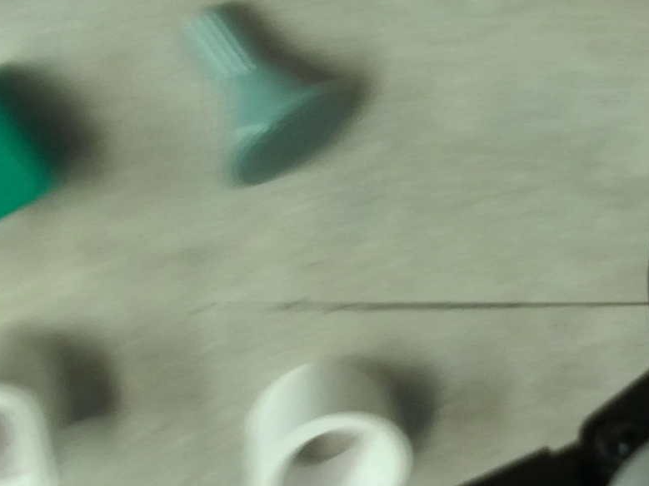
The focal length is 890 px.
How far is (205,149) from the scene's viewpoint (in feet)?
1.171

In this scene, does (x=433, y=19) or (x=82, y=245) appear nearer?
(x=433, y=19)

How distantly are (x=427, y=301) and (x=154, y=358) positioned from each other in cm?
11.8

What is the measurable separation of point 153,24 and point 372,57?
81 mm

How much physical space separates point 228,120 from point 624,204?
177mm

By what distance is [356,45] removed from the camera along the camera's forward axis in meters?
0.343

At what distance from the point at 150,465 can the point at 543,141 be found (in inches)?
8.90

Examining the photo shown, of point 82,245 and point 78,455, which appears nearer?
point 82,245

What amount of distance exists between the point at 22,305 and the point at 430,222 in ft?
0.543

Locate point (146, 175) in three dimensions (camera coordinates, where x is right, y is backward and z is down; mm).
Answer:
(-67, -360, -27)

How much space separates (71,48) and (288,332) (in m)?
0.146

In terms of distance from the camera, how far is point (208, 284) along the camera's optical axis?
38.4 centimetres

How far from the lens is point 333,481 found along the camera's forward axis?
0.419 m

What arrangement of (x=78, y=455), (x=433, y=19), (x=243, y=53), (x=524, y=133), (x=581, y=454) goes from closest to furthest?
(x=581, y=454)
(x=243, y=53)
(x=433, y=19)
(x=524, y=133)
(x=78, y=455)

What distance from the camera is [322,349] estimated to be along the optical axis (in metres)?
0.404

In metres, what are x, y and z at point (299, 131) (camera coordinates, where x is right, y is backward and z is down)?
(-0.008, -0.326, -0.040)

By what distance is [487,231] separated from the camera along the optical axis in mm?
386

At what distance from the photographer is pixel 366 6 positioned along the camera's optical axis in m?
0.337

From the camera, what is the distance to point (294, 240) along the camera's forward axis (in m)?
0.378

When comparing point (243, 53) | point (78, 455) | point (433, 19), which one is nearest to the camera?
point (243, 53)

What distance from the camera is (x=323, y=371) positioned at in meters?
0.401

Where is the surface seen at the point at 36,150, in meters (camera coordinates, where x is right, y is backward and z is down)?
(-0.096, -0.323, -0.032)
